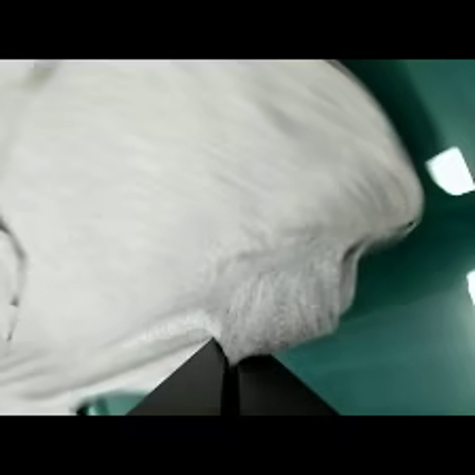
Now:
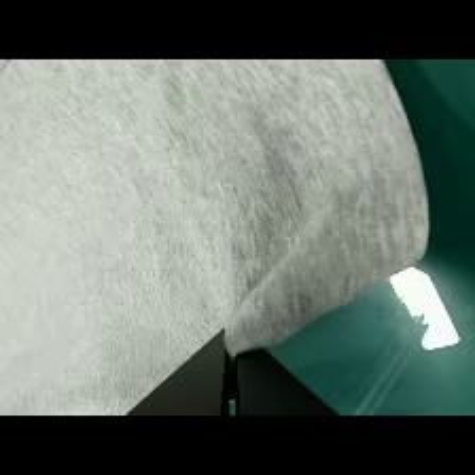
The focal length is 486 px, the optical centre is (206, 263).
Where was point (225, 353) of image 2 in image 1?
on the gripper
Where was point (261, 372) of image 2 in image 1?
on the gripper
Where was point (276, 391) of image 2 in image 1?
on the gripper
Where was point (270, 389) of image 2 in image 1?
on the gripper
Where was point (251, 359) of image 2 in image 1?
on the gripper
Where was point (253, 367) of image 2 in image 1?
on the gripper
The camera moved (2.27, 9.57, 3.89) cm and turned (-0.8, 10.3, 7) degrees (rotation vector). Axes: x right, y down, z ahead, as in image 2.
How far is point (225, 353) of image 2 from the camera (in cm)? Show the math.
In image 1: it moves with the camera, so can't triangulate
Depth by eye ≈ 14.5 cm
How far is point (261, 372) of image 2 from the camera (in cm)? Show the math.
In image 1: it moves with the camera, so can't triangulate
Depth by eye ≈ 12.9 cm
